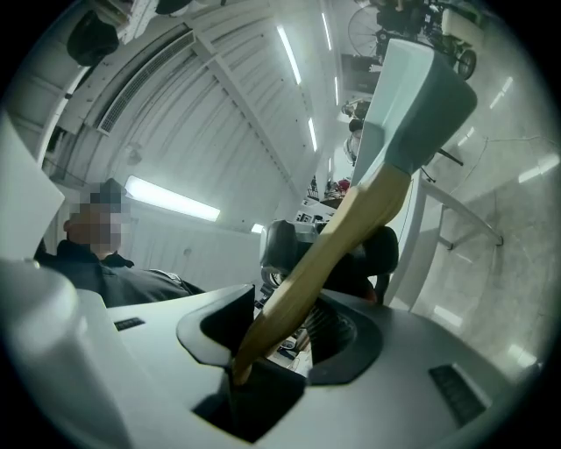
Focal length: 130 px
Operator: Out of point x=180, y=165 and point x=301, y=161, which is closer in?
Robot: Pretty sure it's point x=180, y=165.
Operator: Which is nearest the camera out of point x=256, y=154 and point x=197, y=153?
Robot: Should be point x=197, y=153.
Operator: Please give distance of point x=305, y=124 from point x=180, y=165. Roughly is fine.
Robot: Roughly 3.7 metres.
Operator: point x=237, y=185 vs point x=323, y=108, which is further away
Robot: Point x=323, y=108 sits farther back.
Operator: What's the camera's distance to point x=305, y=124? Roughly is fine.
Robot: I'd say 3.4 metres.
